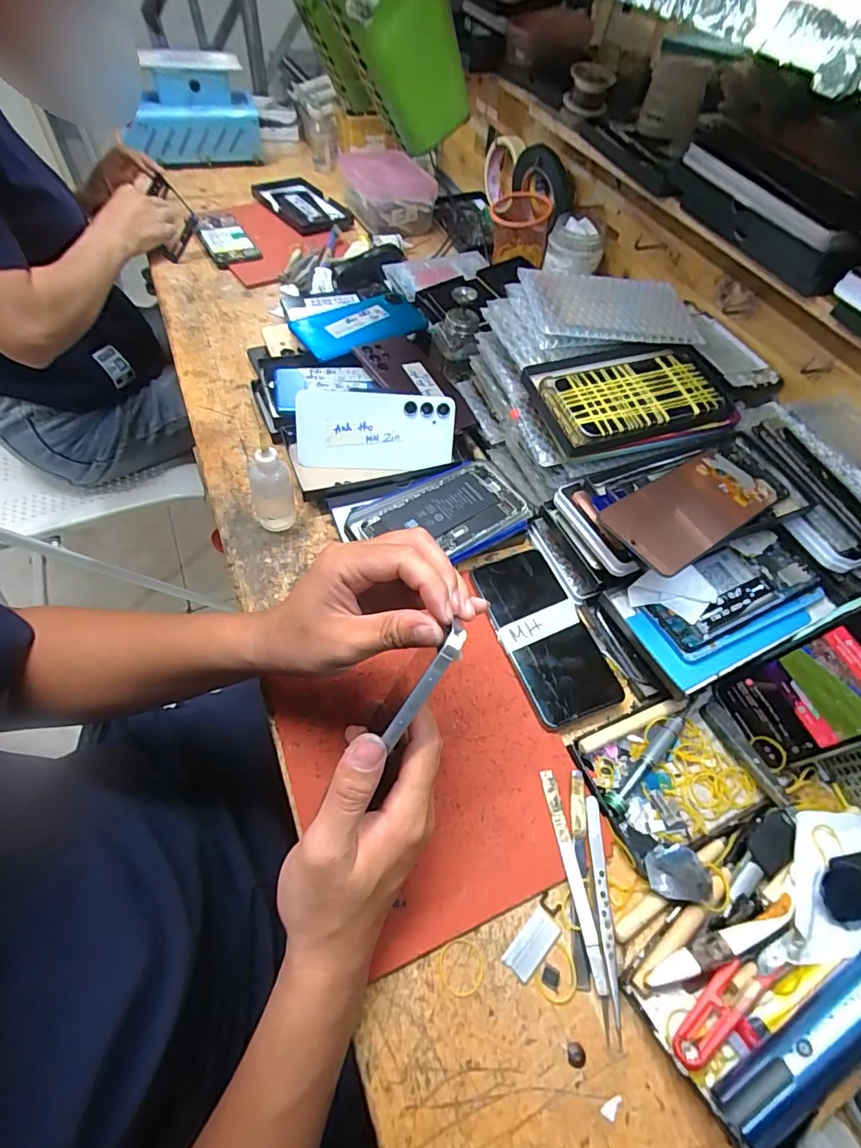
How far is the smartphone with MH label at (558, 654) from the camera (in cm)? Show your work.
Edges: (507, 557), (588, 718)
True size parallel to the image plane ≈ 16.0 cm
Size in the image = sqrt((588 - 507)^2 + (718 - 557)^2) = 180 px
Focal length ≈ 490 px
Depth = focal length * true size / size in the image = 490 * 16.0 / 180 = 43.6 cm
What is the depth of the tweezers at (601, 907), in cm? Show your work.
Edges: (590, 795), (621, 1048)
True size parallel to the image plane ≈ 17.1 cm
Size in the image = sqrt((621 - 590)^2 + (1048 - 795)^2) = 255 px
Depth = focal length * true size / size in the image = 490 * 17.1 / 255 = 32.9 cm
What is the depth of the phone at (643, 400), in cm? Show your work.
Edges: (549, 414), (716, 384)
True size parallel to the image plane ≈ 15.6 cm
Size in the image = sqrt((716 - 549)^2 + (414 - 384)^2) = 170 px
Depth = focal length * true size / size in the image = 490 * 15.6 / 170 = 45.0 cm
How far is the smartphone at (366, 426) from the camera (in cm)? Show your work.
Edges: (295, 427), (454, 437)
True size parallel to the image plane ≈ 16.6 cm
Size in the image = sqrt((454 - 295)^2 + (437 - 427)^2) = 159 px
Depth = focal length * true size / size in the image = 490 * 16.6 / 159 = 51.2 cm
